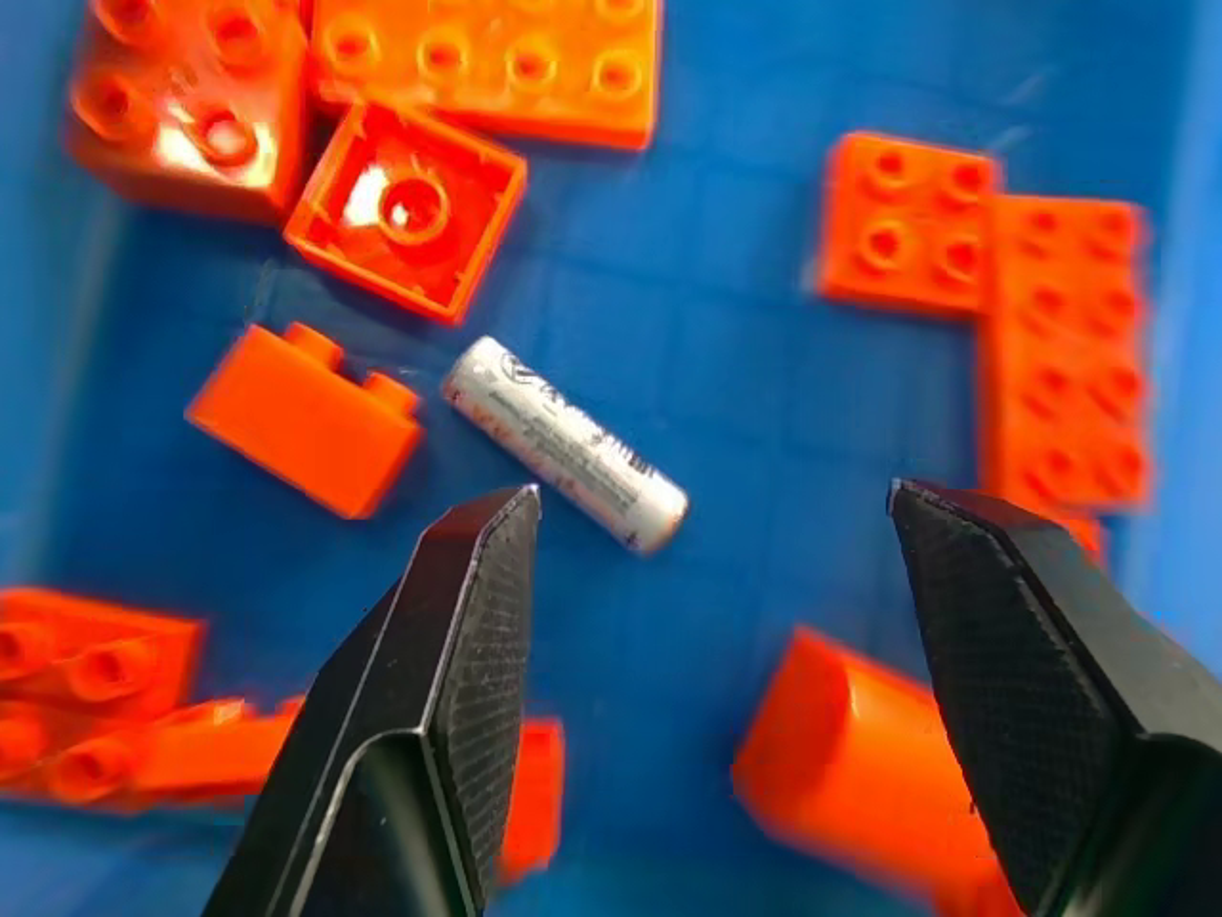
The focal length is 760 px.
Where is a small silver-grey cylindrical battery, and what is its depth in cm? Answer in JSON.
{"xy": [499, 392], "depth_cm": 12.5}
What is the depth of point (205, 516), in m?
0.123
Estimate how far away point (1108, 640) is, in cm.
6.3
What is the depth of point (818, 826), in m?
0.111
